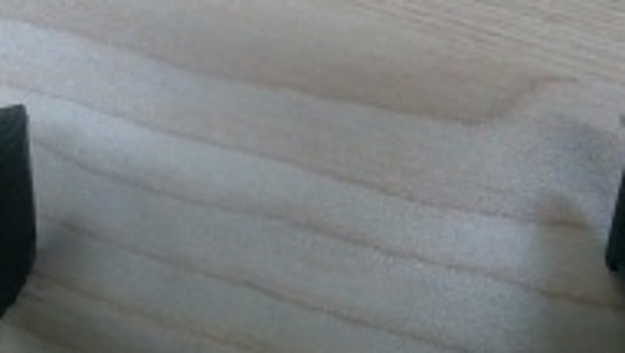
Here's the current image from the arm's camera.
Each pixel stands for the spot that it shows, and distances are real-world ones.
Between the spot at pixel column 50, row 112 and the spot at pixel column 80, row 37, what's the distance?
15 millimetres
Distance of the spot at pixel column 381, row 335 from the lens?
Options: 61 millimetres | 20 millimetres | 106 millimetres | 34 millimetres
106 millimetres
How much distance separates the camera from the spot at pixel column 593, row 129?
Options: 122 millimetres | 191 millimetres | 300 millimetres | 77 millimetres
122 millimetres
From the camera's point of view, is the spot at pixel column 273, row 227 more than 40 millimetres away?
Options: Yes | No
Yes
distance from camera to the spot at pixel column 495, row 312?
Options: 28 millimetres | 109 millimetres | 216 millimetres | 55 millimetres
109 millimetres
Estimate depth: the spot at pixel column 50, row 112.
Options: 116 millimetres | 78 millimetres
116 millimetres
